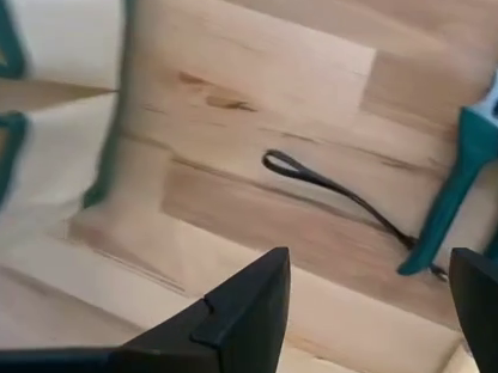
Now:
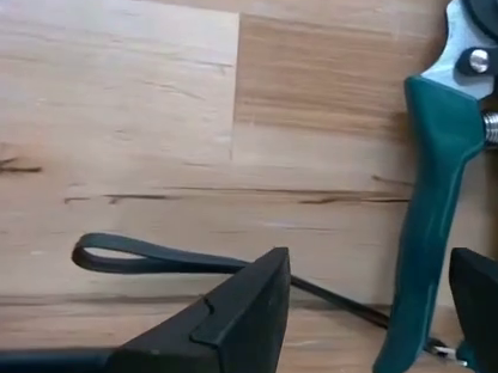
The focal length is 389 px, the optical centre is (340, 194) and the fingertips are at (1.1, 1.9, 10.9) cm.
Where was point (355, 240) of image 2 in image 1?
[409, 193]
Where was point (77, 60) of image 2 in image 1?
[287, 58]
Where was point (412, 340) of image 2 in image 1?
[422, 259]
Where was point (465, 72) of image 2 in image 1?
out of view
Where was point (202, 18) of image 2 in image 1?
[355, 48]
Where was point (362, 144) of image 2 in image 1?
[427, 138]
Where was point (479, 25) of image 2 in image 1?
out of view
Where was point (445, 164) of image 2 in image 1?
[469, 163]
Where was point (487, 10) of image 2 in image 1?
out of view
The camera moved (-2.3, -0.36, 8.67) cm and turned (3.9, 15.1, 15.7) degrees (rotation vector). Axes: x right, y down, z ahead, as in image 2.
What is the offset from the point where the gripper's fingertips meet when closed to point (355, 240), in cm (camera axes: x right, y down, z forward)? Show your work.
Match in image 1: (409, 193)
Lens distortion: small
Without the rotation = (409, 193) rotated by (-3.9, -15.1, -15.7) degrees = (308, 215)
Disparity in x = 308 - 355 = -47 px
Pixels from centre = 308 - 340 = -32 px
Depth = (focal length * move right - pixels from centre * move ahead) / disparity = (389 * (-2.3) - (-32) * 8.67) / (-47) = (-894.7 - (-277.44)) / (-47) = -617.26 / (-47) = 13.1 cm
Right of the camera = (x - centre x) * depth / focal length = (355 - 340) * 13.1 / 389 = 0.5 cm
Down from the camera = (y - centre y) * depth / focal length = (240 - 194) * 13.1 / 389 = 1.5 cm
Offset = (right, down, depth) - fingertips = (0.5, 1.5, 13.1) - (1.1, 1.9, 10.9) = (-0.6, -0.4, 2.2) cm
Between the fingers? no
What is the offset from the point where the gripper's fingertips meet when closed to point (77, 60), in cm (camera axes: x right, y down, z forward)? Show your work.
Match in image 1: (287, 58)
Lens distortion: small
Without the rotation = (287, 58) rotated by (-3.9, -15.1, -15.7) degrees = (145, 112)
Disparity in x = 145 - 77 = 68 px
Pixels from centre = 145 - 340 = -195 px
Depth = (focal length * move right - pixels from centre * move ahead) / disparity = (389 * (-2.3) - (-195) * 8.67) / 68 = (-894.7 - (-1690.65)) / 68 = 795.95 / 68 = 11.7 cm
Right of the camera = (x - centre x) * depth / focal length = (77 - 340) * 11.7 / 389 = -7.9 cm
Down from the camera = (y - centre y) * depth / focal length = (60 - 194) * 11.7 / 389 = -4.0 cm
Offset = (right, down, depth) - fingertips = (-7.9, -4.0, 11.7) - (1.1, 1.9, 10.9) = (-9.0, -5.9, 0.8) cm
Between the fingers? no
